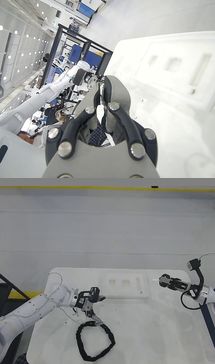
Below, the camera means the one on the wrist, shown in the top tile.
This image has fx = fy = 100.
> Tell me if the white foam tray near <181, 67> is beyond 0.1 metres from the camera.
yes
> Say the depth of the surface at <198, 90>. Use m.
0.250 metres
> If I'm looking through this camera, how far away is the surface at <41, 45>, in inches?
224.7 inches
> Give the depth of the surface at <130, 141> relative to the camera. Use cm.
6.4 centimetres
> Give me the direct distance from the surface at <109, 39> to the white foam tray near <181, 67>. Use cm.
277.4 centimetres
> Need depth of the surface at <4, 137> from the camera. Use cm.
33.3 centimetres
